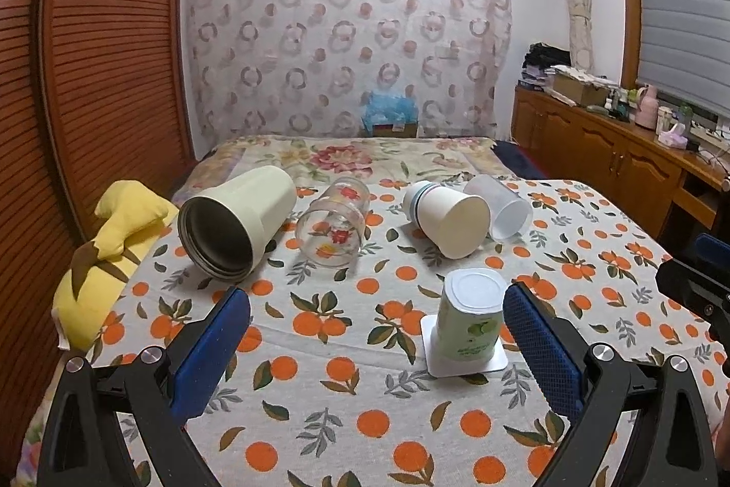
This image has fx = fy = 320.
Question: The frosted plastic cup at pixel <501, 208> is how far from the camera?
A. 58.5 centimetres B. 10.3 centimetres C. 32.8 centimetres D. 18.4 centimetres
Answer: C. 32.8 centimetres

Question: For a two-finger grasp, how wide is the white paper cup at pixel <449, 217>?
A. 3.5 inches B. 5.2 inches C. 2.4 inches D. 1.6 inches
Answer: C. 2.4 inches

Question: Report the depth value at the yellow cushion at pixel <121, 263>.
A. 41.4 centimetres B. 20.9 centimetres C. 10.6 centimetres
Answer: A. 41.4 centimetres

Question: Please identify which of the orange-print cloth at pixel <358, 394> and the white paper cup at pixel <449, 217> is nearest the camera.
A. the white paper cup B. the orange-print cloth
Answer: B. the orange-print cloth

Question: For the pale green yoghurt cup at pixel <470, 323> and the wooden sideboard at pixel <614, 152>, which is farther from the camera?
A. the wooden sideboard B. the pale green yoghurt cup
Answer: A. the wooden sideboard

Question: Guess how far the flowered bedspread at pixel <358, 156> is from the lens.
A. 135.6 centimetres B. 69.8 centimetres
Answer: A. 135.6 centimetres

